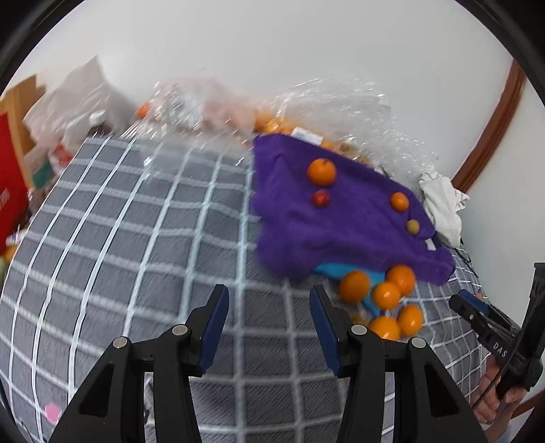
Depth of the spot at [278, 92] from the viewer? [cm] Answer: Depth: 37.6 cm.
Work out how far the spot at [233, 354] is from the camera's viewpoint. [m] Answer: The camera is 0.132 m from the spot at [233, 354].
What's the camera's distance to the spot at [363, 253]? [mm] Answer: Roughly 202 mm.
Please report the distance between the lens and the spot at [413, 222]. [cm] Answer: It's 31.3 cm away.
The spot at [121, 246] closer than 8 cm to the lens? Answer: no
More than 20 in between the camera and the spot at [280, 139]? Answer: no
